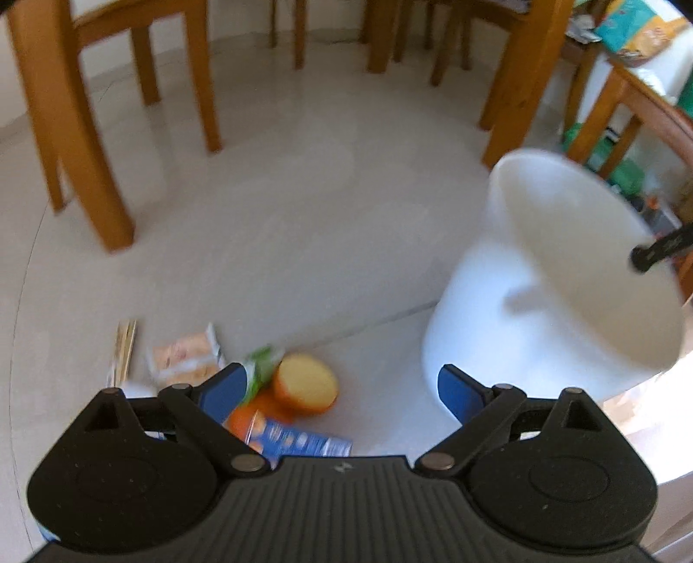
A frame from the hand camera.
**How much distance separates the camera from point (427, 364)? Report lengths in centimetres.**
Maybe 38.4 centimetres.

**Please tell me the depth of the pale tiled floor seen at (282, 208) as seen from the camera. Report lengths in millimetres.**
517 millimetres or so.

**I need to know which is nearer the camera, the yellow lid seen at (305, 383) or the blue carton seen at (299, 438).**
That's the blue carton.

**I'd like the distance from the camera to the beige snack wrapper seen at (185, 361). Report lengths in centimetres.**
It's roughly 36.0 centimetres from the lens.

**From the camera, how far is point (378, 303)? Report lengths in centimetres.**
I'd say 43.8 centimetres.

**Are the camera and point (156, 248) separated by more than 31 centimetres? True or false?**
true

